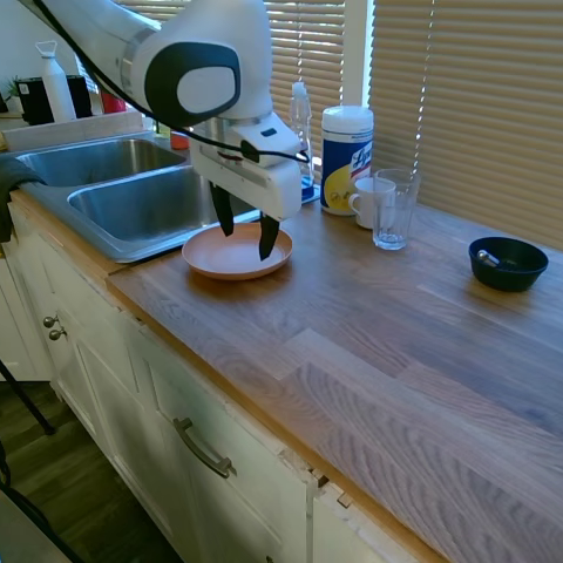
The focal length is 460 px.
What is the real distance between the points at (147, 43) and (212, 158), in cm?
20.6
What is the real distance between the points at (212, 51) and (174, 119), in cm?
7.8
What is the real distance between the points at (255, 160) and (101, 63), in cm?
19.0
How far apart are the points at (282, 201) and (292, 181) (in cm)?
2.8
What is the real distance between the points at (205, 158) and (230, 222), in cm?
11.1
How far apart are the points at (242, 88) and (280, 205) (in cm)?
14.3
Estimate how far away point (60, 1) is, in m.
0.449
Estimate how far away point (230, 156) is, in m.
0.593
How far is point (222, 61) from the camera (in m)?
0.468
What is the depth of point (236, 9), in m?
0.472
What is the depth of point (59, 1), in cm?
44.8
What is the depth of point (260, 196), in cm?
60.6
